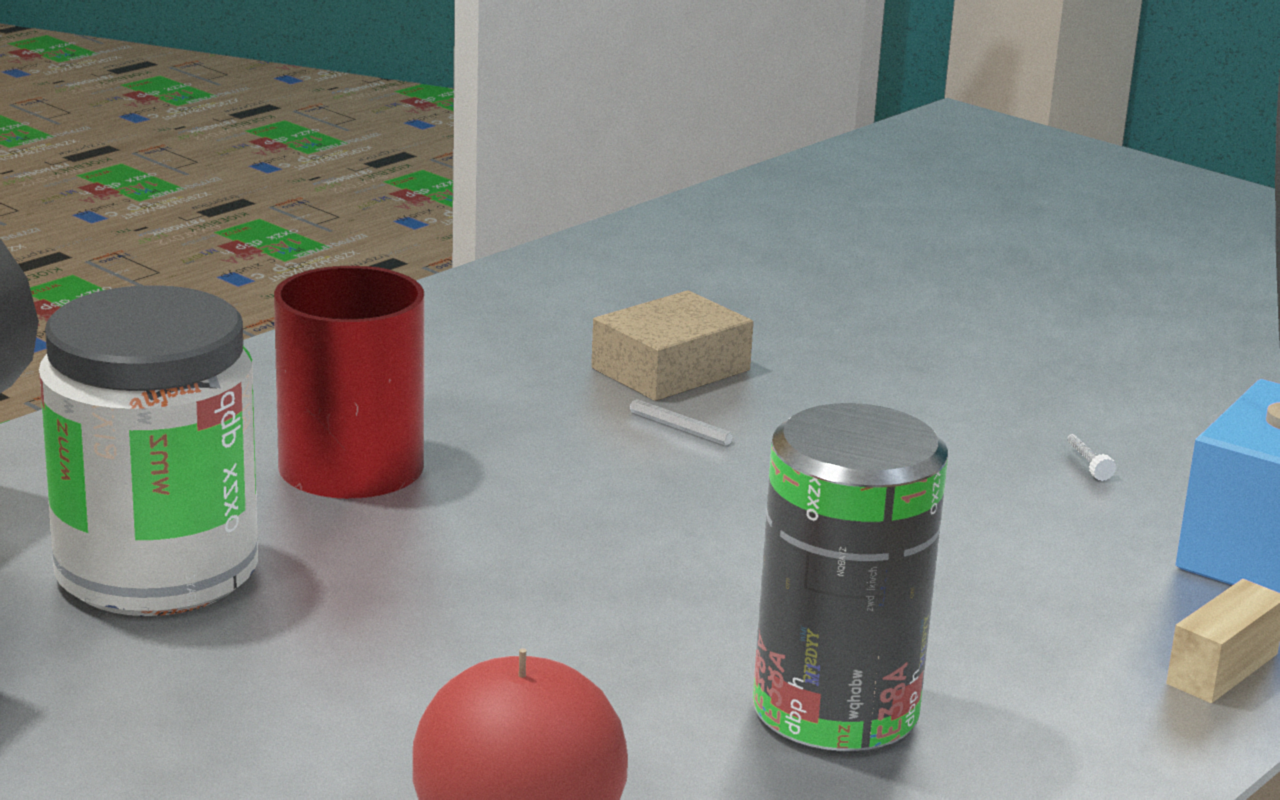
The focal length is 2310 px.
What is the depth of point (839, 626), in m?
0.862
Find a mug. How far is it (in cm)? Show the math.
Position in the image: (350, 380)
Opposite edges: (349, 266), (349, 498)
Size in the image = 498 − 266 = 232 px
Physical size ≈ 11.1 cm
Distance from the camera = focal length × physical size / size in the image = 2310 × 11.1 / 232 = 110.5 cm
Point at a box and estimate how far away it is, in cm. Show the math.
Position in the image: (671, 344)
Opposite edges: (593, 368), (753, 321)
Size in the image = √((753 − 593)² + (368 − 321)²) = 167 px
Physical size ≈ 8.7 cm
Distance from the camera = focal length × physical size / size in the image = 2310 × 8.7 / 167 = 120.3 cm
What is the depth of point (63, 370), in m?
0.924
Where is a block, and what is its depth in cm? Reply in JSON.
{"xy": [1225, 641], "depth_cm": 92.6}
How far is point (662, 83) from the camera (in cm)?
286.0
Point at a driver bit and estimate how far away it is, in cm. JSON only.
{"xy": [681, 422], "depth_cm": 114.5}
